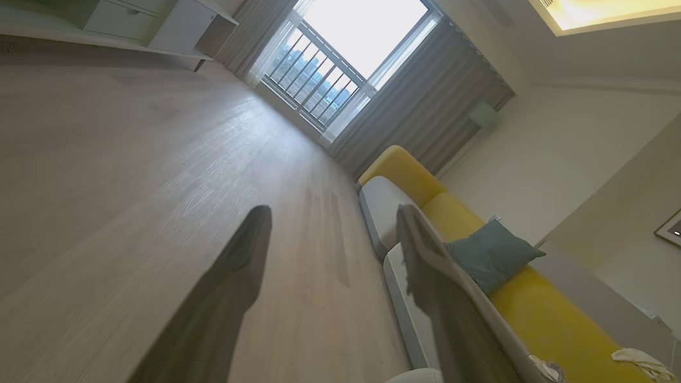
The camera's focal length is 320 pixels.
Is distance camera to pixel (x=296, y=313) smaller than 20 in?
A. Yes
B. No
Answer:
B
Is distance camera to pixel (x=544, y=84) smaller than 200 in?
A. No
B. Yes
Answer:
B
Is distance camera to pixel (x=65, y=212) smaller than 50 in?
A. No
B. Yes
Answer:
B
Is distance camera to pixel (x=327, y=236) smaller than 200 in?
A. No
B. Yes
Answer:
B
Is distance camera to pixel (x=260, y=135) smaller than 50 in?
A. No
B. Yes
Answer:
A
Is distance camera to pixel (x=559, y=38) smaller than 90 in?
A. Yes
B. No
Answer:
B
